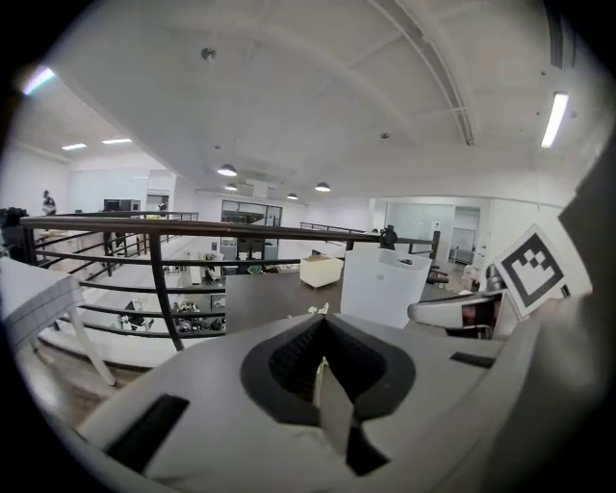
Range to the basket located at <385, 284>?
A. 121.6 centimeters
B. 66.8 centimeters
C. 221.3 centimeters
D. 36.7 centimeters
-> D.
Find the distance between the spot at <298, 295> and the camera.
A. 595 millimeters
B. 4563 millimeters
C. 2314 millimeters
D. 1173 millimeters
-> A.
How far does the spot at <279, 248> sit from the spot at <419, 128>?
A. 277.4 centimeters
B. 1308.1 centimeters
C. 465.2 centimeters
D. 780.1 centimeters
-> D.
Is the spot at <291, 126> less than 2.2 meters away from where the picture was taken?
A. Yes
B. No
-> B.
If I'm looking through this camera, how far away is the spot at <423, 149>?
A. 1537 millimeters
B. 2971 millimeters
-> B.
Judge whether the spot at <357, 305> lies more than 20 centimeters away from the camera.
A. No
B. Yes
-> B.
